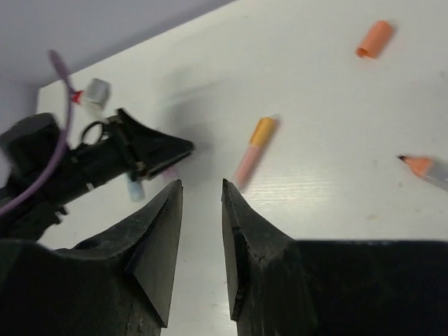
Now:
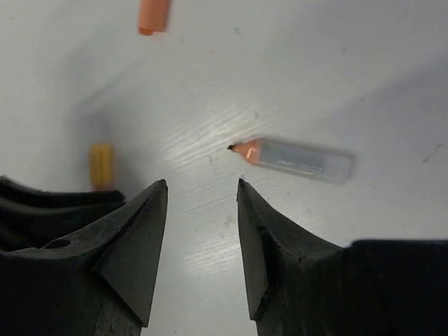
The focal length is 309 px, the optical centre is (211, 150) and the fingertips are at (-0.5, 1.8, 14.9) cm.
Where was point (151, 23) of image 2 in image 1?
[371, 49]
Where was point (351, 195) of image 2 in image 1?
out of view
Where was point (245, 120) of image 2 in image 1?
[421, 141]
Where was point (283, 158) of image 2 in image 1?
out of view
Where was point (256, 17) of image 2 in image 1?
out of view
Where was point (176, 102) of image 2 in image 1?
[362, 111]
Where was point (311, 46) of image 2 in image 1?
out of view
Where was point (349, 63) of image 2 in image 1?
out of view
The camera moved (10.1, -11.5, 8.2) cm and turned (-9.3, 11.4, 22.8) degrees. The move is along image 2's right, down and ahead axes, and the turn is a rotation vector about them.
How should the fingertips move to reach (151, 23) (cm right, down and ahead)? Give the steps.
Match in image 1: (371, 49)
Lens distortion: small
Without the rotation = (371, 49) rotated by (9.3, -11.4, -22.8) degrees = (250, -45)
Shift in x = 250 − 151 = 99 px
Pixels from centre = 250 − 211 = 39 px
Depth = (focal length × move right − pixels from centre × move ahead) ÷ shift = (309 × 10.1 − 39 × 8.2) ÷ 99 = (3120.9 − 319.8) ÷ 99 = 2801.1 ÷ 99 = 28.3 cm
Right of the camera = (x − centre x) × depth ÷ focal length = (151 − 211) × 28.3 ÷ 309 = -5.5 cm
Down from the camera = (y − centre y) × depth ÷ focal length = (23 − 150) × 28.3 ÷ 309 = -11.6 cm
From the fingertips = (right, down, depth) − fingertips = (-5.5, -11.6, 28.3) − (-0.5, 1.8, 14.9) = (-5.0, -13.4, 13.4) cm
Between the fingers? no
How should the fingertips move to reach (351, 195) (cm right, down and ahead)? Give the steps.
Match in image 1: out of view, so can't triangulate
Depth by eye ≈ 25.6 cm
Right of the camera = (x − centre x) × depth ÷ focal length = (351 − 211) × 25.6 ÷ 309 = 11.6 cm
Down from the camera = (y − centre y) × depth ÷ focal length = (195 − 150) × 25.6 ÷ 309 = 3.7 cm
From the fingertips = (right, down, depth) − fingertips = (11.6, 3.7, 25.6) − (-0.5, 1.8, 14.9) = (12.1, 1.9, 10.7) cm
Between the fingers? no
